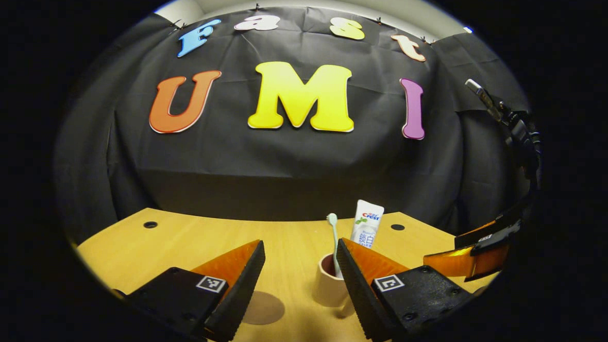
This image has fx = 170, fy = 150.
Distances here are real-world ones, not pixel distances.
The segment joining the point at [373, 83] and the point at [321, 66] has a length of 221 mm.
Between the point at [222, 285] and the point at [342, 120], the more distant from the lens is the point at [342, 120].
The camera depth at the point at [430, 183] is 607 mm.
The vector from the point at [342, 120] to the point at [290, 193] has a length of 324 mm.
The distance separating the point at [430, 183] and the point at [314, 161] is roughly 577 mm.
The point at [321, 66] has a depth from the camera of 491 mm.
